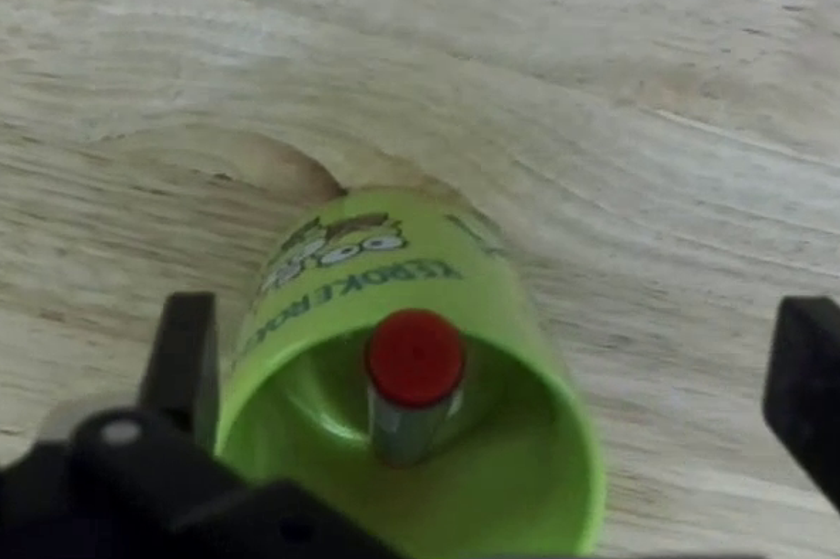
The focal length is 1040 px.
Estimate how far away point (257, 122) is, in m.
0.295
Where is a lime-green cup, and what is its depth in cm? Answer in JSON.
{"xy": [396, 250], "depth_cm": 24.4}
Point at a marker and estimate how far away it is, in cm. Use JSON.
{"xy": [409, 356], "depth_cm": 18.8}
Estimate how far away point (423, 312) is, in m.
0.191
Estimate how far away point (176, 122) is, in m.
0.296
